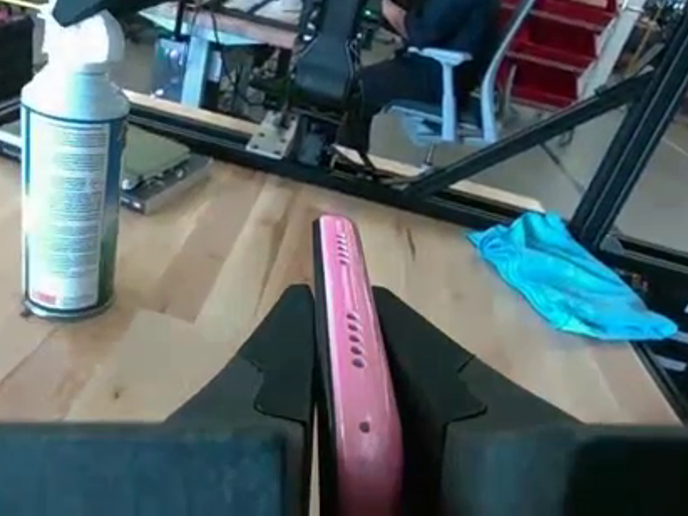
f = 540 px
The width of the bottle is sixty-two millimetres.
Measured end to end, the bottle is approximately two hundred five millimetres.
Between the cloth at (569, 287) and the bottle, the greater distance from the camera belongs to the cloth.
